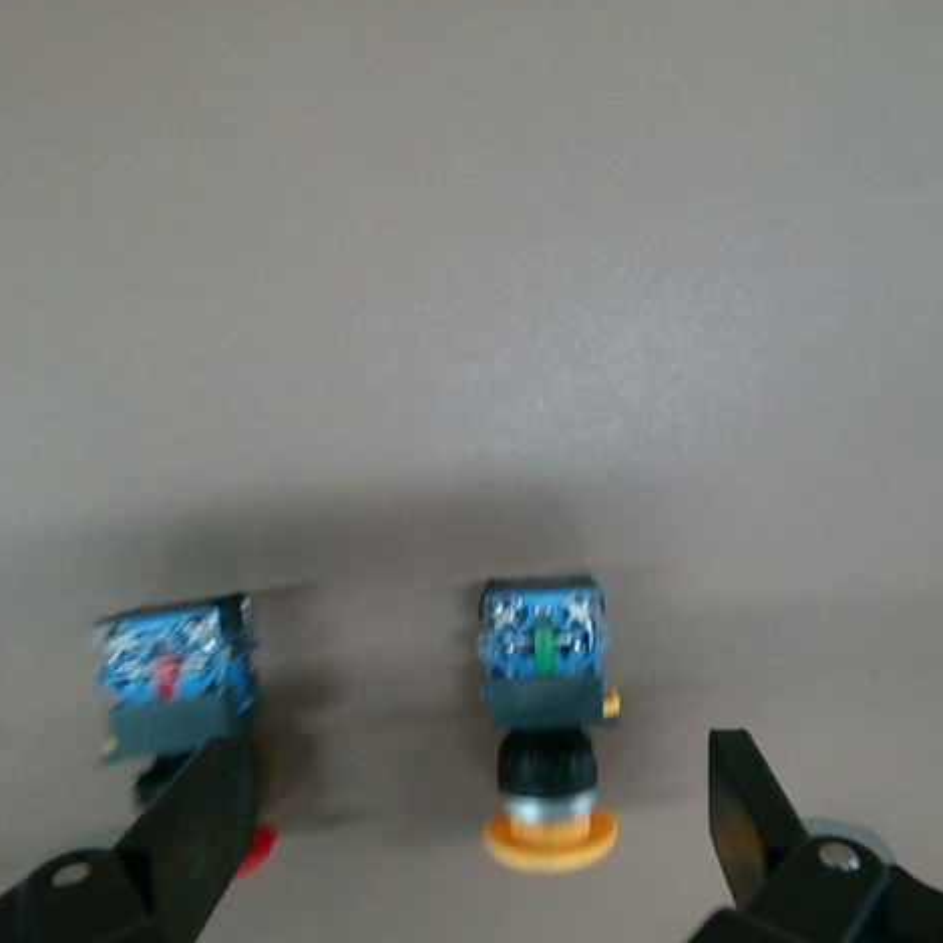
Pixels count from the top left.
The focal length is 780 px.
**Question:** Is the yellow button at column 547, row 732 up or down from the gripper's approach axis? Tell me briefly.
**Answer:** It's down in the gripper's frame.

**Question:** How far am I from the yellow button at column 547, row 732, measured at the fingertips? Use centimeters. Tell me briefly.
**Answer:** 6.8 cm, roughly.

